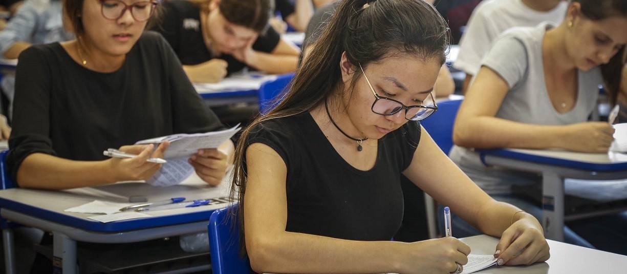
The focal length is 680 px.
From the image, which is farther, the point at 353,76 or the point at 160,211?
the point at 160,211

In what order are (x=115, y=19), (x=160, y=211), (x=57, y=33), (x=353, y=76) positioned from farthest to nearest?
(x=57, y=33) → (x=115, y=19) → (x=160, y=211) → (x=353, y=76)

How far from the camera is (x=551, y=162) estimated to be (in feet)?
6.72

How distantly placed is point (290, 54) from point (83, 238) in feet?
8.59

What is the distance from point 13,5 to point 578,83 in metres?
4.58

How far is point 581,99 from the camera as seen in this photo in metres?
2.42

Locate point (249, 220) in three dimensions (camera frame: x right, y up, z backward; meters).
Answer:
(-0.11, -0.15, -1.21)

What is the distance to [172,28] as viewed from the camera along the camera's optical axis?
344 centimetres

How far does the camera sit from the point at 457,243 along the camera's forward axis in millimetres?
1176

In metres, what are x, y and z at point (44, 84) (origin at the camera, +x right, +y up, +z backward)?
(-0.76, 0.15, -1.94)

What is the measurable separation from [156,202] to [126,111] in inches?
20.7

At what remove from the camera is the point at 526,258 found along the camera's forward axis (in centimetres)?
128

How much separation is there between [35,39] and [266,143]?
3403 mm

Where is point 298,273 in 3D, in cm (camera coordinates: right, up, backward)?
(-3, -24, -118)

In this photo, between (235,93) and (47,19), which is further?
(47,19)

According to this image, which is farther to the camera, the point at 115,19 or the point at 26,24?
the point at 26,24

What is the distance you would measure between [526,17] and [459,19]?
1.97 metres

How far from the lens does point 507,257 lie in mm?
1285

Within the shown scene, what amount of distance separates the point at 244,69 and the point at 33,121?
81.5 inches

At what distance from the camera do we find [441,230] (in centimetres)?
222

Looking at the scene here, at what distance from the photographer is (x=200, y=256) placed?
1767 mm

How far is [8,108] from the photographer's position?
157 inches

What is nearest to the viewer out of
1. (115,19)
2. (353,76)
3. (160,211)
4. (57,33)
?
(353,76)
